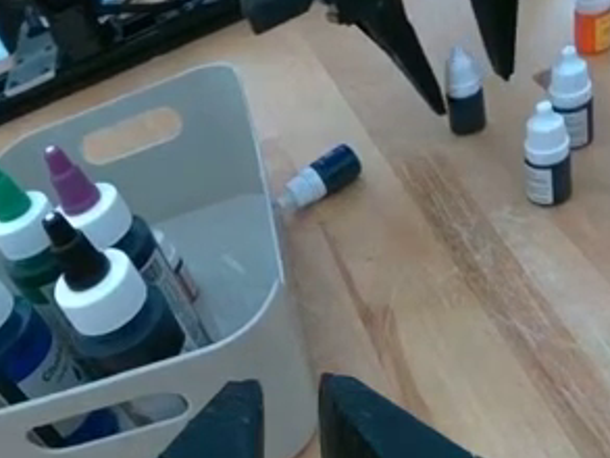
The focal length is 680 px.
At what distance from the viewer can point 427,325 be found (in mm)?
288

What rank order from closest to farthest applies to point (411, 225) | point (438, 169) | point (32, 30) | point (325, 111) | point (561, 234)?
point (561, 234)
point (411, 225)
point (438, 169)
point (325, 111)
point (32, 30)

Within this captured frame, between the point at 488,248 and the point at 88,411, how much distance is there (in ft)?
0.617

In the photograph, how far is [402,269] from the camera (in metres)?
0.317

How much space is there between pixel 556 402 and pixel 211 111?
0.209 metres

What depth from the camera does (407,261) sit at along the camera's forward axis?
319 millimetres

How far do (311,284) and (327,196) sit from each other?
0.213 ft

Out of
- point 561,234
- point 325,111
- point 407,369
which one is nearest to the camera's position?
point 407,369

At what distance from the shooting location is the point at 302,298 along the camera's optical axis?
0.320m

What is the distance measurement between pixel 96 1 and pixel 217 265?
1.194 ft

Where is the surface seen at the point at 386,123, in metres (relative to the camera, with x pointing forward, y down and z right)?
(0.410, -0.061, 0.046)

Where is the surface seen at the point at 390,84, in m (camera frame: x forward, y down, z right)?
(0.443, -0.091, 0.052)

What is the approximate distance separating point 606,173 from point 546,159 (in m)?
0.041

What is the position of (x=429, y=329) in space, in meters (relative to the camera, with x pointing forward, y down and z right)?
(0.286, 0.042, 0.051)

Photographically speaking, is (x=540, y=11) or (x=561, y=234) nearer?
(x=561, y=234)

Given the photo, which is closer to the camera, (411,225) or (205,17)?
(411,225)

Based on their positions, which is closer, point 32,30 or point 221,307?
point 221,307

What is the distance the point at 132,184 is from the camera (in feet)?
1.199

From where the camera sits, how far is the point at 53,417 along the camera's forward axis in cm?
19.4

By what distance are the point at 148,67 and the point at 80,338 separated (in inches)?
16.27

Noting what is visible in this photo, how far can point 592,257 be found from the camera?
29.3cm

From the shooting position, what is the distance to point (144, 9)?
60.6cm

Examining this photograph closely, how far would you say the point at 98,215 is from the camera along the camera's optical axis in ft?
0.785
